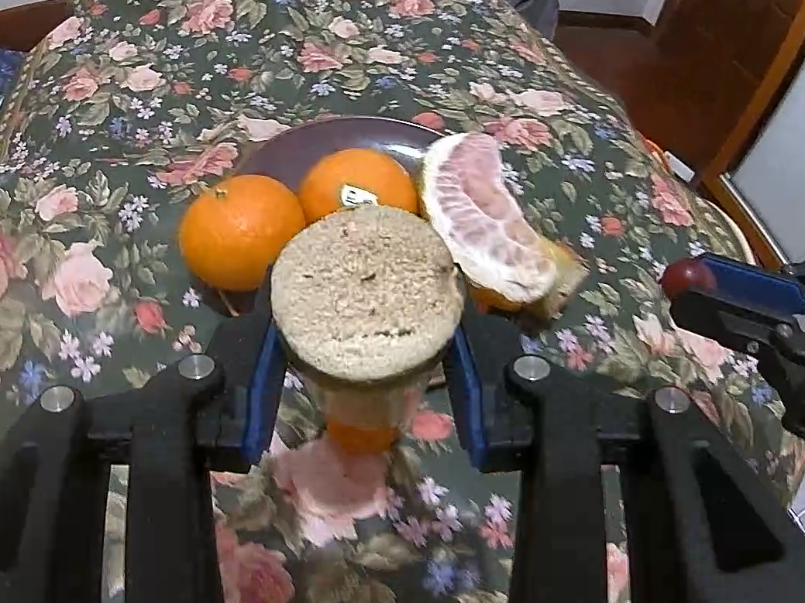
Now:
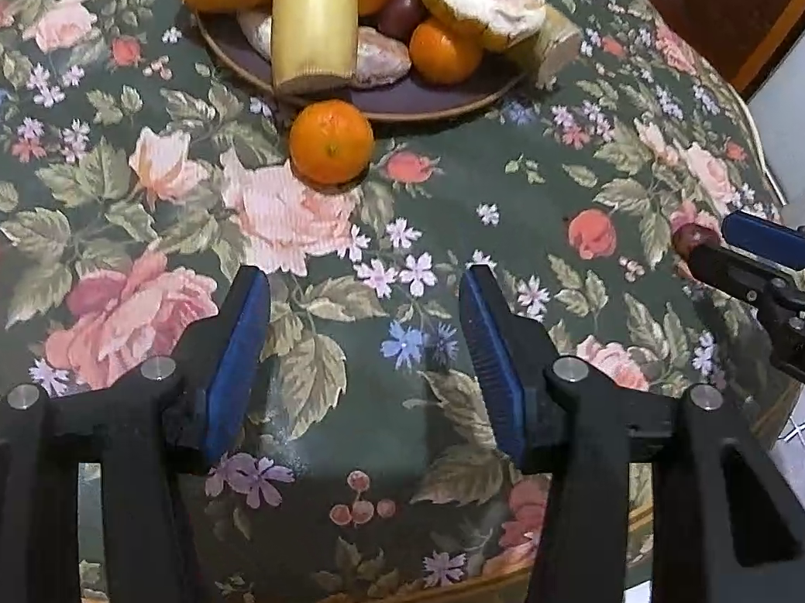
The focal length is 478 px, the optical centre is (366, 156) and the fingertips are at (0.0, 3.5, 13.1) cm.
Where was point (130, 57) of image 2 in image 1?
[155, 322]
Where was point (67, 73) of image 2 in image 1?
[97, 340]
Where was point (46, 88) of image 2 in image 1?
[80, 359]
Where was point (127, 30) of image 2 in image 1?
[146, 290]
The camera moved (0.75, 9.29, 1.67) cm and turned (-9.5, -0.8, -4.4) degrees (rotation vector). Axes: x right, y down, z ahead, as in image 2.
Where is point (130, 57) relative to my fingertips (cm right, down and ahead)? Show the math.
Match in image 1: (155, 322)
Lens distortion: too large to triangulate
Estimated depth ≈ 21.5 cm
Right of the camera ≈ -11.9 cm
Down from the camera ≈ -5.0 cm
From the fingertips = (right, down, depth) - fingertips = (-11.9, -5.0, 21.5) - (0.0, 3.5, 13.1) = (-11.9, -8.5, 8.4) cm
Would the fingertips close on that exact spot? no
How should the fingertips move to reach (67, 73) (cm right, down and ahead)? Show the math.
Match in image 1: (97, 340)
Lens distortion: too large to triangulate
Estimated depth ≈ 20.3 cm
Right of the camera ≈ -15.0 cm
Down from the camera ≈ -4.2 cm
From the fingertips = (right, down, depth) - fingertips = (-15.0, -4.2, 20.3) - (0.0, 3.5, 13.1) = (-15.0, -7.7, 7.2) cm
Would the fingertips close on that exact spot? no
